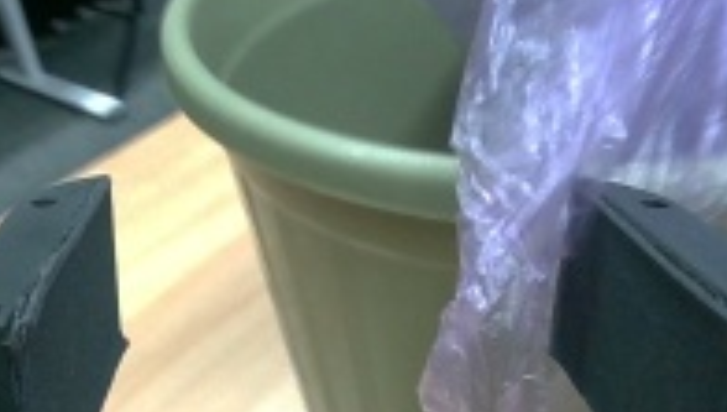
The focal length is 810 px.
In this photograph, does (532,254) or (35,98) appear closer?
(532,254)

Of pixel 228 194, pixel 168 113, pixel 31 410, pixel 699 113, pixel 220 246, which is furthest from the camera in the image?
pixel 168 113

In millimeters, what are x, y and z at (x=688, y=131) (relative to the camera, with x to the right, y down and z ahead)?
(50, -12, 133)

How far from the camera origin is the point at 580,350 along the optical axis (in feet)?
0.343

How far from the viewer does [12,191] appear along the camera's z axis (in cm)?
173.1

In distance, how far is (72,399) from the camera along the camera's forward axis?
8.5cm

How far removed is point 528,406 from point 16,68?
7.628 ft

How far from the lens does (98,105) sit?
77.18 inches

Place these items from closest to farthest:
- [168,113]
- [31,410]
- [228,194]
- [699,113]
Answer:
1. [31,410]
2. [699,113]
3. [228,194]
4. [168,113]

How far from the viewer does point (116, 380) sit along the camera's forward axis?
0.379 m

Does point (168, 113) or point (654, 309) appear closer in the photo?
point (654, 309)

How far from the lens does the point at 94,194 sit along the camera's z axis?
0.316 ft

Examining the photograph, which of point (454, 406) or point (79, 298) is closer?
point (79, 298)

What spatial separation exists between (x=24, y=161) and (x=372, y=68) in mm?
1713

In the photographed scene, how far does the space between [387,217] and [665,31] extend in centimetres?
6.4

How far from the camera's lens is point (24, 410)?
0.072m

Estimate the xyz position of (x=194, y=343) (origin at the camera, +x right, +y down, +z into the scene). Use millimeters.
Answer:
(-85, 69, 397)

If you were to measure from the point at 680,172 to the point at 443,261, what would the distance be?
0.057 m

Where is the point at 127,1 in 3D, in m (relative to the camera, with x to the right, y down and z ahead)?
(-0.714, -0.616, 2.385)

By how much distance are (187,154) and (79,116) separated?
1.576 metres

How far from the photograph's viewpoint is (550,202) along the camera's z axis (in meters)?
0.107

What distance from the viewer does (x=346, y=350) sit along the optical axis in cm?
21.6
